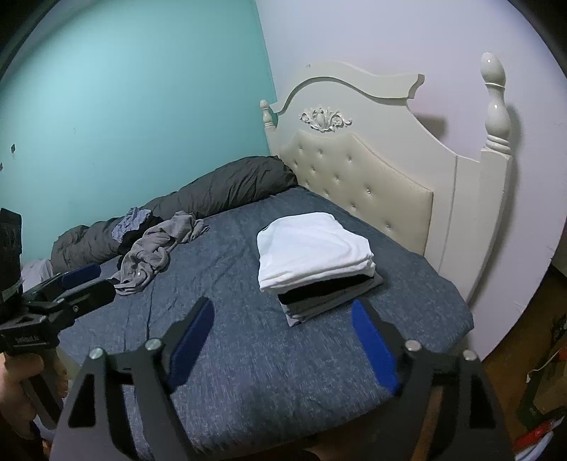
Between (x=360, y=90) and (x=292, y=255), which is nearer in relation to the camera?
(x=292, y=255)

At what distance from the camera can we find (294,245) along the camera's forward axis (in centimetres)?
50.9

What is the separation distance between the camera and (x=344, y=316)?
1.594 feet

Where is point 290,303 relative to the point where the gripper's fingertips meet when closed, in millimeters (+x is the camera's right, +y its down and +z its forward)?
(19, 101, 347)

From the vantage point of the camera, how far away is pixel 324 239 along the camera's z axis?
505 mm

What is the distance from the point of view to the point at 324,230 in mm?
545

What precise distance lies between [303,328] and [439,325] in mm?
332

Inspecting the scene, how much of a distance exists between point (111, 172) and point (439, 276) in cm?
178.4

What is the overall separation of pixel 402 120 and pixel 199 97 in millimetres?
1263

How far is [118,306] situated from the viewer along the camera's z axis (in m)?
0.652

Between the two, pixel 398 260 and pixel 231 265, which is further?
pixel 231 265

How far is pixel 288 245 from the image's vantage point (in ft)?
1.690

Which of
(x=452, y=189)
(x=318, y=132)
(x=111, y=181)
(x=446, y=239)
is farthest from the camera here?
(x=111, y=181)

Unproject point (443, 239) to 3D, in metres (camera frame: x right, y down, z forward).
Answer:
(0.481, -0.007, 0.521)

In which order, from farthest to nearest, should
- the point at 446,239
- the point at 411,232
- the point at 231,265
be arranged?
the point at 231,265 > the point at 411,232 > the point at 446,239

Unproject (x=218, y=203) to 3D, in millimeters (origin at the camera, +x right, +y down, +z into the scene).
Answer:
(-349, -212, 1163)

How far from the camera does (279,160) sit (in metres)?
1.290

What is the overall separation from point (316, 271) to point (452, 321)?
1.195 ft

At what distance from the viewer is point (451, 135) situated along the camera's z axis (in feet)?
1.456

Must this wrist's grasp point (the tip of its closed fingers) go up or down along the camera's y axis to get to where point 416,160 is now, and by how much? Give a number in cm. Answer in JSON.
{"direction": "up", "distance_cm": 27.5}

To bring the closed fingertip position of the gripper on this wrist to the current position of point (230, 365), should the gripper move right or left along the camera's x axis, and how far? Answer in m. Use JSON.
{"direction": "left", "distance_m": 0.118}

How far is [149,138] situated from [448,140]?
1.565 meters

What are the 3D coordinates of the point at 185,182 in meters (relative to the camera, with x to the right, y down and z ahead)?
(-0.661, -0.405, 1.350)

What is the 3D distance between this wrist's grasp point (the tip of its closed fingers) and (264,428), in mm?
349

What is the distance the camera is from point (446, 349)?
1.078 feet

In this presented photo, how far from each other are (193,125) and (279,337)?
1372mm

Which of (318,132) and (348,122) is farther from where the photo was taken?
(318,132)
